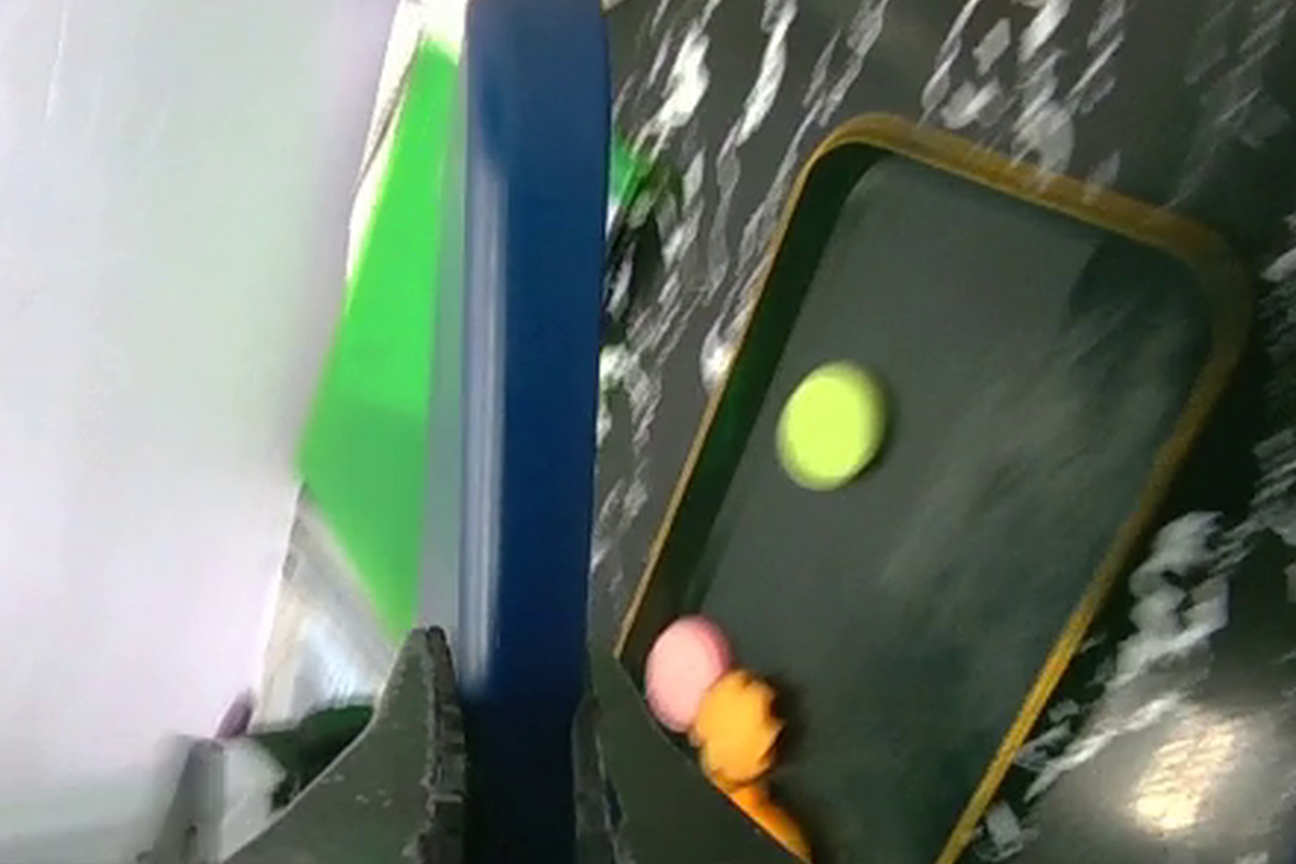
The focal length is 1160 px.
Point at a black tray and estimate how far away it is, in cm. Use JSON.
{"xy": [1047, 327], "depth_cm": 38.6}
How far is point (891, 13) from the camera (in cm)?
44.3
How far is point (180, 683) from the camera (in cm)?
90.0
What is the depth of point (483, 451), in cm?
10.3
